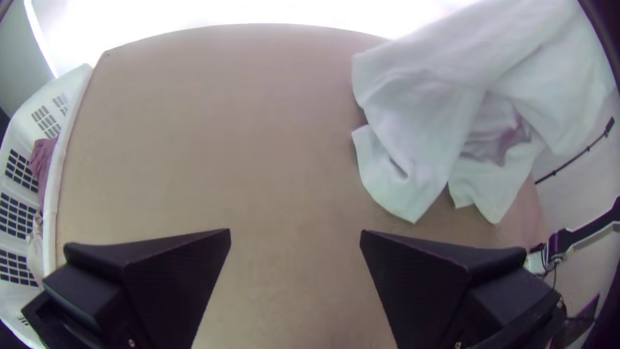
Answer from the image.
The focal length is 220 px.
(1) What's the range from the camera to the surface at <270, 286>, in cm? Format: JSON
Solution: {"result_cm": 20.7}
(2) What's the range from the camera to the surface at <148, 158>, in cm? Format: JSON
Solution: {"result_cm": 23.4}
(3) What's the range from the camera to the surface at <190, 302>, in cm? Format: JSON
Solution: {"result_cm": 6.8}
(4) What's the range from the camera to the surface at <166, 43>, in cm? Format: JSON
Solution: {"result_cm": 32.1}
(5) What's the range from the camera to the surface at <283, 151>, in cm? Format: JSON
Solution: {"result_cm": 27.1}
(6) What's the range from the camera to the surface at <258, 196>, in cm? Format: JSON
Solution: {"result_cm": 24.3}
